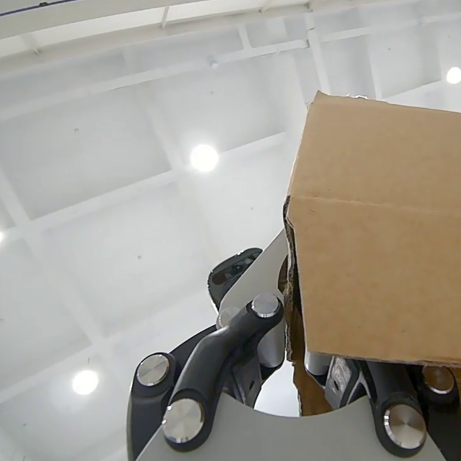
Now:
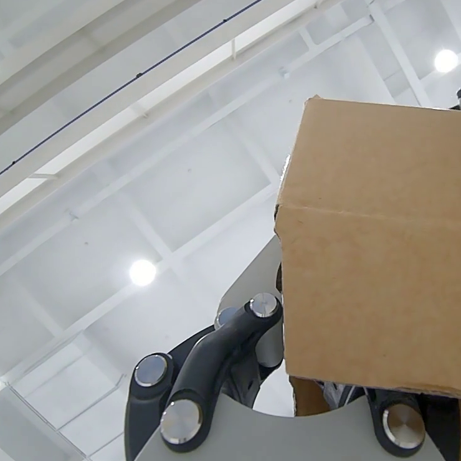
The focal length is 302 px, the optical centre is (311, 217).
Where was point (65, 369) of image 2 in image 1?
out of view
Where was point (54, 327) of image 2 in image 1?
out of view
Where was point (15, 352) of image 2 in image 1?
out of view
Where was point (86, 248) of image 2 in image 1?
out of view
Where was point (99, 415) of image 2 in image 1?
out of view
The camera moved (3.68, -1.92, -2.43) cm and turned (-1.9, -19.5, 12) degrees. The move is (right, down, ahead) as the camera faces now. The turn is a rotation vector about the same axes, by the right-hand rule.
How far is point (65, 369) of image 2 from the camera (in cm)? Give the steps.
Same point in image 1: out of view, so can't triangulate
Depth: about 390.4 cm
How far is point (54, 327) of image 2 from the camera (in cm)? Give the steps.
Same point in image 1: out of view, so can't triangulate
Depth: about 384.2 cm
